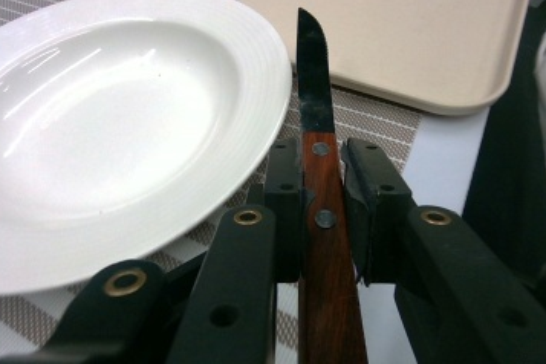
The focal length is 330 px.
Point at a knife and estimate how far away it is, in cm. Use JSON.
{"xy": [331, 335], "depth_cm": 7.5}
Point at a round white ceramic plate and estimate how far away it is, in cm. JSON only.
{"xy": [133, 86], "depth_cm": 21.4}
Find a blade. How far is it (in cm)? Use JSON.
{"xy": [315, 101], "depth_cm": 12.8}
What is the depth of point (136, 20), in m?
0.221
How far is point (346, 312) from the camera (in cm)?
7.8
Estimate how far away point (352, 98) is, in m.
0.206
